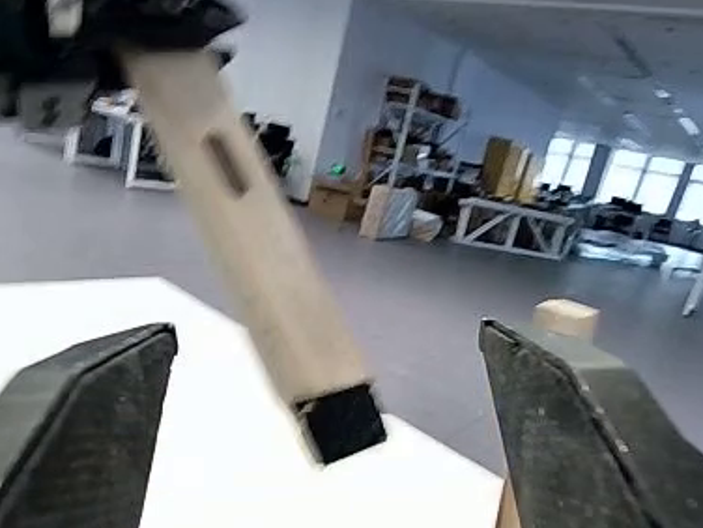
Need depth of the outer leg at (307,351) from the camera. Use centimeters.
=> roughly 21.0 cm
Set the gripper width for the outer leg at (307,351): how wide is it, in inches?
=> roughly 1.3 in
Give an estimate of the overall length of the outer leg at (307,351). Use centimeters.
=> roughly 16.9 cm
